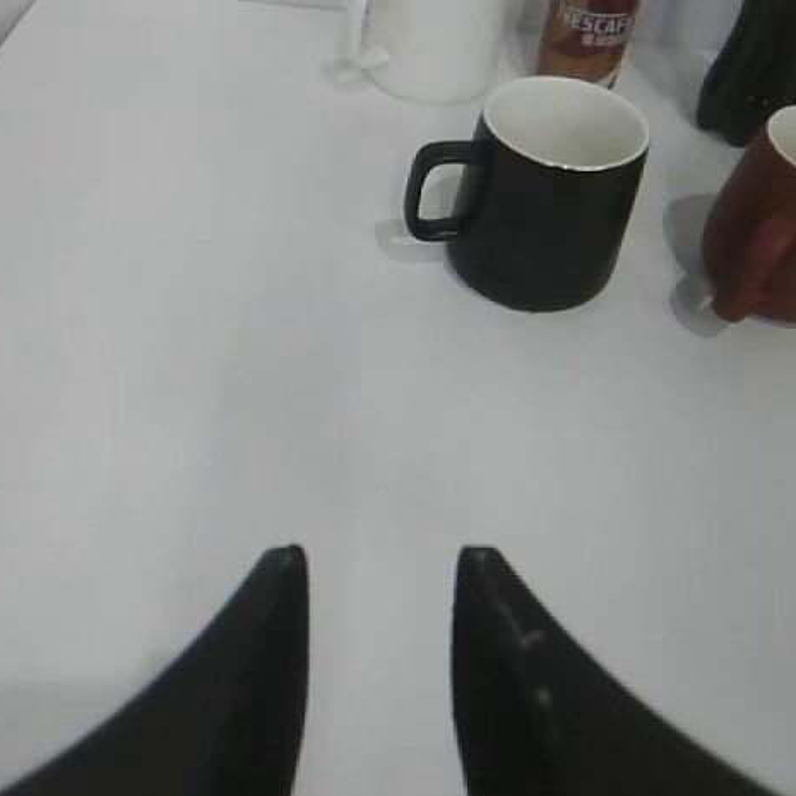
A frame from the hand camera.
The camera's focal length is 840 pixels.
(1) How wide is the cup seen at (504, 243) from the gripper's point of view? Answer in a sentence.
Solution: The cup seen at (504, 243) is roughly 10.5 cm across.
